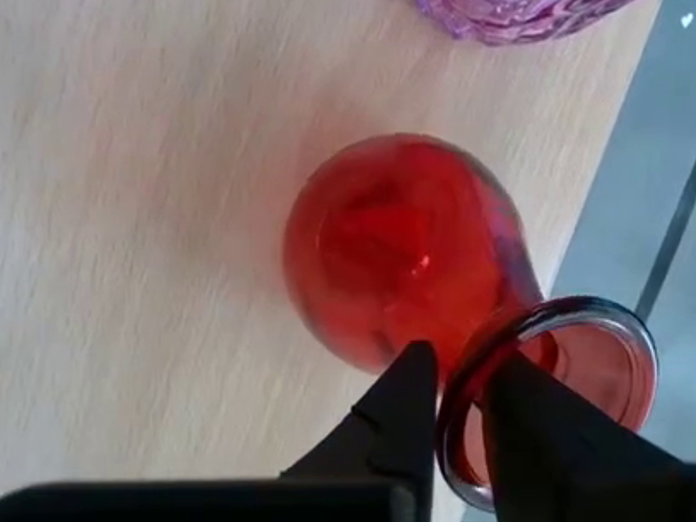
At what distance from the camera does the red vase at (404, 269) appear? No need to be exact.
Approx. 0.13 metres.
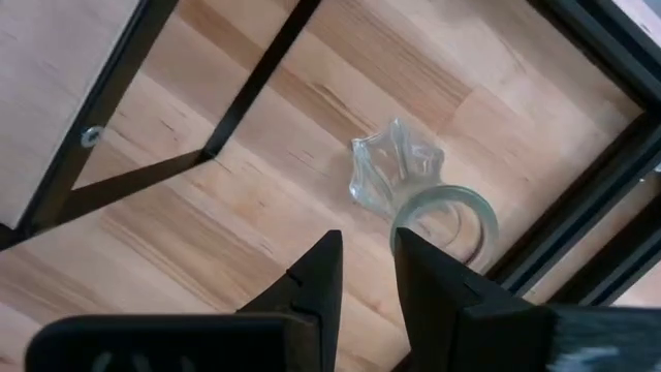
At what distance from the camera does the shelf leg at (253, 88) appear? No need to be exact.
Approx. 0.22 metres.
